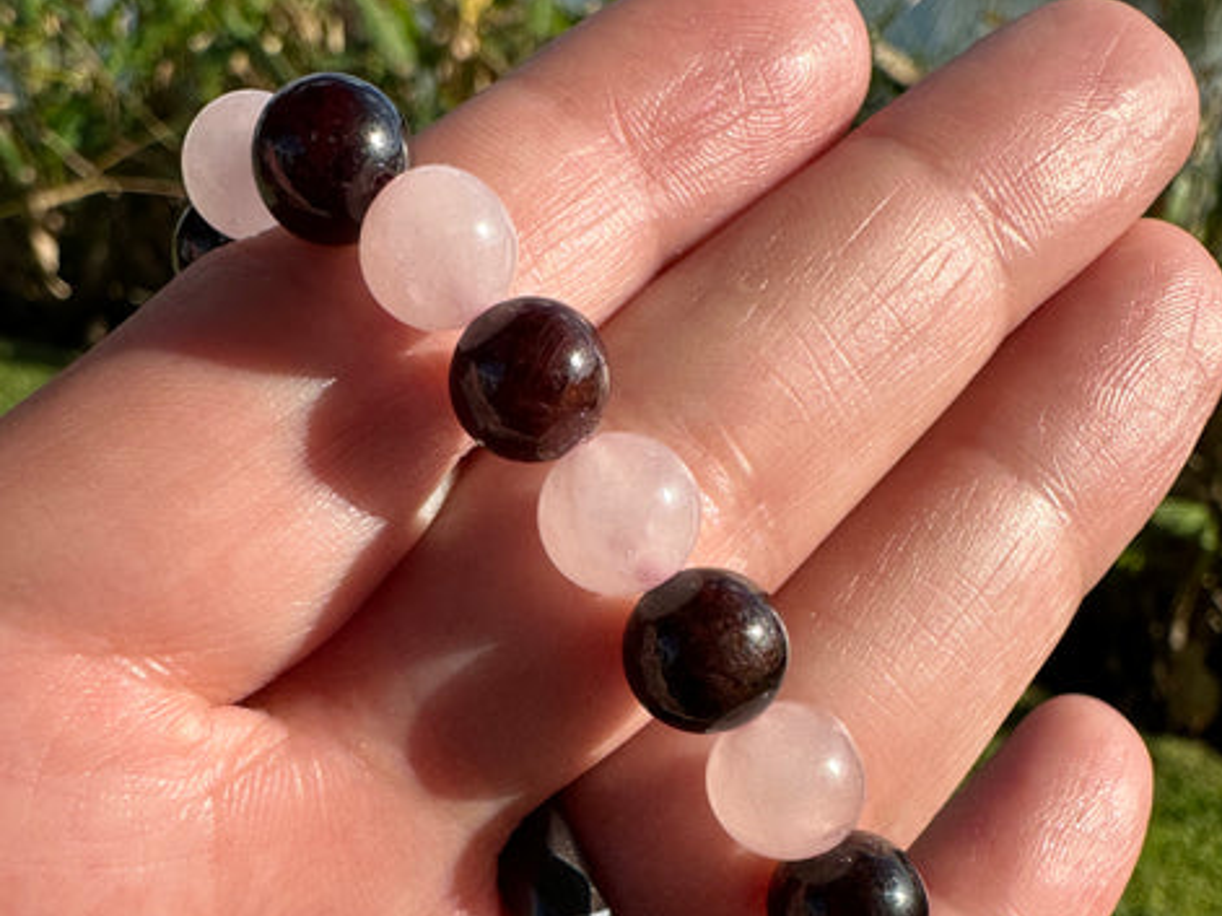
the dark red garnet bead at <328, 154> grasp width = 0.4 inches.
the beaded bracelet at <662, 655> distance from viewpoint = 6.0 inches.
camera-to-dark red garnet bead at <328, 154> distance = 6.1 inches.
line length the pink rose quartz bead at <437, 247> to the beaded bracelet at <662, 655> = 1.1 inches.
